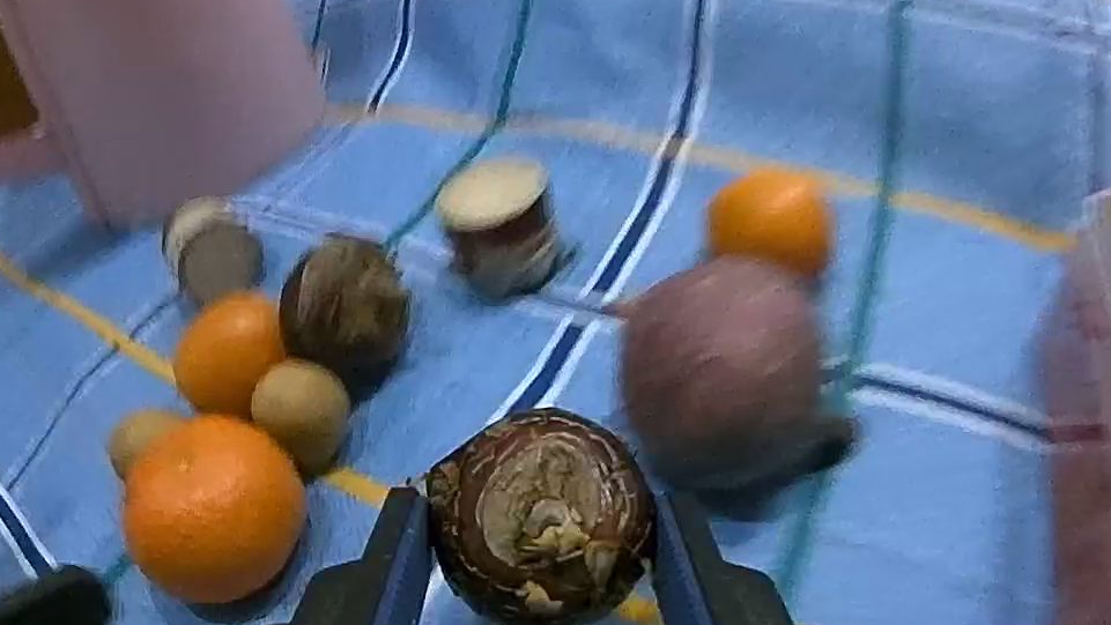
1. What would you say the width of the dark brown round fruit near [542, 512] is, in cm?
Width-wise, the dark brown round fruit near [542, 512] comes in at 3.6 cm.
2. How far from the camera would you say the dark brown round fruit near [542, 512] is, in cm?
Looking through the camera, the dark brown round fruit near [542, 512] is about 11.0 cm away.
